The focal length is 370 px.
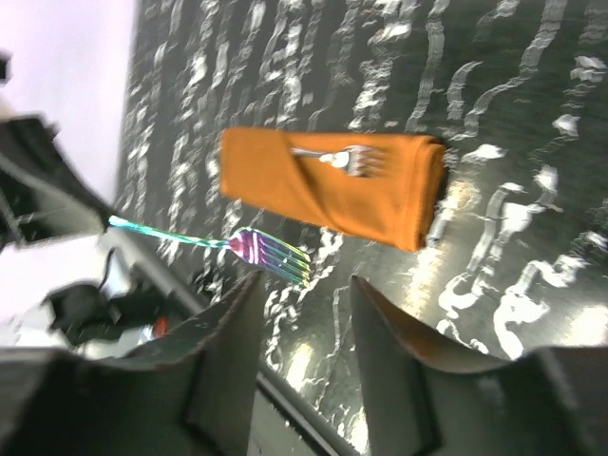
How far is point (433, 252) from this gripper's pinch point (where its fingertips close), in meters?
0.170

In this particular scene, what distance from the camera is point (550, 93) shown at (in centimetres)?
22.9

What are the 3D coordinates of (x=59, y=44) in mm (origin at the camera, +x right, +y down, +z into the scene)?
(-418, -316, 618)

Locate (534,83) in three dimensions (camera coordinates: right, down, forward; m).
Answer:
(0.145, -0.095, 0.235)

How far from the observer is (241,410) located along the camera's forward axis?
0.097 m

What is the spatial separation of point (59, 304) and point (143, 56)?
0.413 metres

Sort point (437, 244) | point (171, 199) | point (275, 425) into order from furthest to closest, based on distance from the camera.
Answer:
point (171, 199)
point (275, 425)
point (437, 244)

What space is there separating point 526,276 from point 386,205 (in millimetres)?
109

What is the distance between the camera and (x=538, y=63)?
23.3cm

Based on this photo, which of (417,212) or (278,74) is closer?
(417,212)

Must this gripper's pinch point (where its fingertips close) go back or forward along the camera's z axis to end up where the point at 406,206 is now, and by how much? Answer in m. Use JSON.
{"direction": "forward", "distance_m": 0.128}

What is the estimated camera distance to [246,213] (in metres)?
0.446

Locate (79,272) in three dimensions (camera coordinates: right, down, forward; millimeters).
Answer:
(-511, 90, 824)

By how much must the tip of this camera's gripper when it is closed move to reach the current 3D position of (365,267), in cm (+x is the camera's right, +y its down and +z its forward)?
(5.3, 1.2, 18.2)

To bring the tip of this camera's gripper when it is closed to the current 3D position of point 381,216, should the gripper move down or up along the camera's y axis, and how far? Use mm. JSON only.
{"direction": "up", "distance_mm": 32}

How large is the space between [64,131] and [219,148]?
0.402 metres

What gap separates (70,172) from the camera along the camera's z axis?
287 mm

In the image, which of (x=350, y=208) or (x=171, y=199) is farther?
(x=171, y=199)

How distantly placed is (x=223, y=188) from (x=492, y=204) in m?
0.293

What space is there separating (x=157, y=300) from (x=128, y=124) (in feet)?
1.070

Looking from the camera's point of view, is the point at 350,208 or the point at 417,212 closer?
the point at 417,212

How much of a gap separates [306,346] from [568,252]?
252mm

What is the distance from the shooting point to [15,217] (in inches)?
11.12

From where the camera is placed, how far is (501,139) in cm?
25.0

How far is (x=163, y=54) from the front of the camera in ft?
1.862

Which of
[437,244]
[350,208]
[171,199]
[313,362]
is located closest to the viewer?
[437,244]

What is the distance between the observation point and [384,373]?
73 mm
